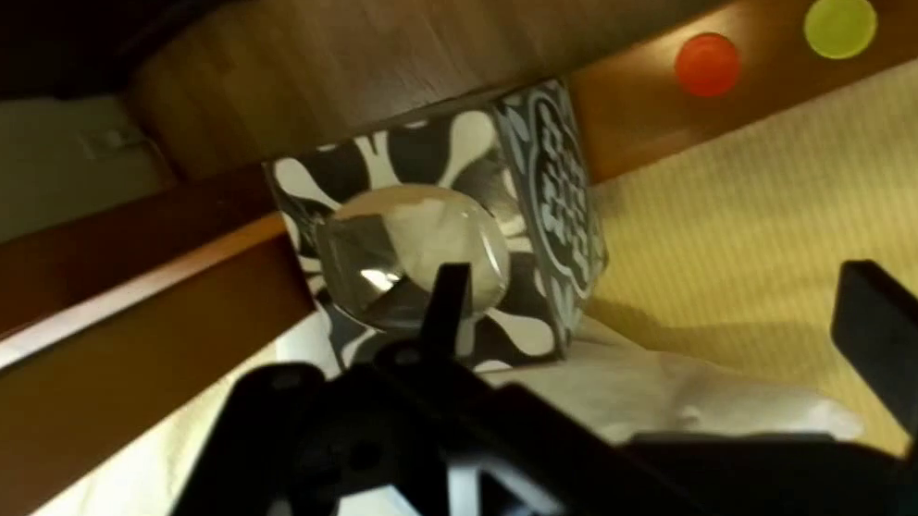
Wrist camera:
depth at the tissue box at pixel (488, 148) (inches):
10.4
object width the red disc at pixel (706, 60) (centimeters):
3.3
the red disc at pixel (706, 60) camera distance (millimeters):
353
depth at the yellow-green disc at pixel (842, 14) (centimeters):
33.0
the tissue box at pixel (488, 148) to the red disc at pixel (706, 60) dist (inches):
5.9
